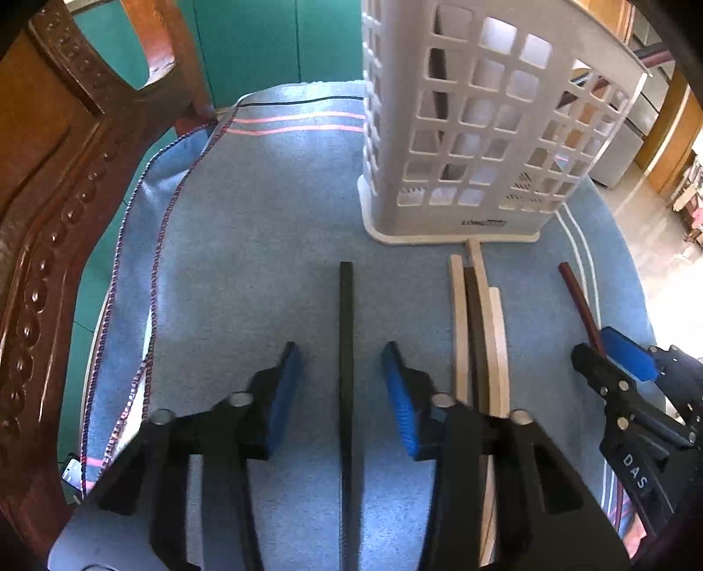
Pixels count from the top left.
(1) Checking: how far is the point at (526, 313) from my camera right now (inches)? Number only.
Solution: 5.2
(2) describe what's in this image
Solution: A wrist-view shot of a black gripper with blue pads over a blue-grey cloth, with several thin dark and light sticks, a white lattice basket, a second robot arm at right and a carved wooden chair at left.
(3) Work out how far the point at (401, 411) is from the camera's viewpoint. Give it in inches. Number only.
Solution: 3.4
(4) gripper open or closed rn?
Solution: Open
(5) does the camera sit more than 2 in from the white lattice utensil holder at (475, 145)
(yes/no)
Solution: Yes
